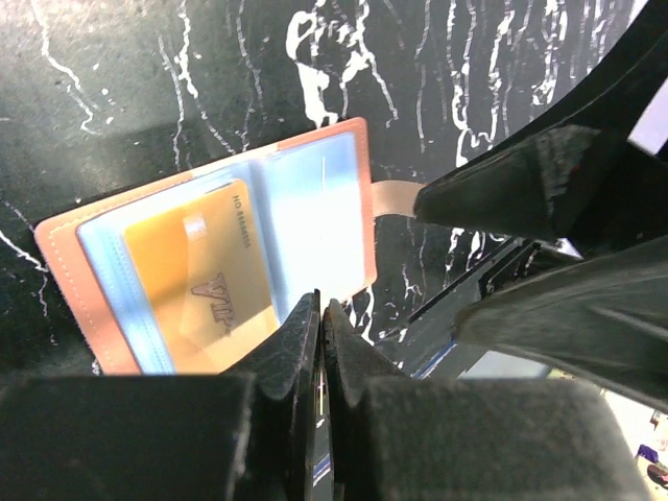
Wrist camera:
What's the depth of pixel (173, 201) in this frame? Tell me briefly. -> Pixel (173, 201) is at a depth of 0.153 m.
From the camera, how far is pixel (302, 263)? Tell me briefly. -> The camera sees pixel (302, 263) at a depth of 0.211 m.
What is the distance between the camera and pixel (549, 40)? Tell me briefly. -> In camera coordinates, pixel (549, 40) has a depth of 0.358 m.
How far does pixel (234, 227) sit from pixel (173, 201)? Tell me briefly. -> Pixel (234, 227) lies at a distance from pixel (173, 201) of about 0.029 m.
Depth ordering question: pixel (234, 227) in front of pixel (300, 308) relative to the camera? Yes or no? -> No
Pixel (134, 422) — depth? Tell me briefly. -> The distance between the lens and pixel (134, 422) is 0.032 m.
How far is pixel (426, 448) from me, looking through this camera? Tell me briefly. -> The estimated depth of pixel (426, 448) from the camera is 0.030 m.
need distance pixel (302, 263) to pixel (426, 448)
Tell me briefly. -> The Euclidean distance from pixel (302, 263) to pixel (426, 448) measures 0.182 m.
